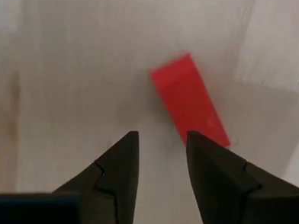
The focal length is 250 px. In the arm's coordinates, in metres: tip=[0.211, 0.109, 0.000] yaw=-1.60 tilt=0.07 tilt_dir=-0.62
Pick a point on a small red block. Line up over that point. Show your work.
Small red block: at (190, 101)
Spot straight below the gripper: (163, 130)
Offset right in the picture ≈ 0.010 m
Offset up in the picture ≈ 0.017 m
Picture right, in the arm's axes = (cos(yaw), sin(yaw)) = (cos(-1.60), sin(-1.60)) = (-0.029, -1.000)
Picture up, in the arm's axes = (-sin(yaw), cos(yaw)) = (1.000, -0.029)
Move = offset right · picture right + offset up · picture up = 0.010 · (-0.029, -1.000) + 0.017 · (1.000, -0.029) = (0.017, -0.010) m
Target = tip + move = (0.211, 0.109) + (0.017, -0.010) = (0.228, 0.099) m
Distance to move = √(0.017² + (-0.010)²) = 0.01972 m
Already lined up (within 0.02 m)? 0.01972 < 0.02, so yes
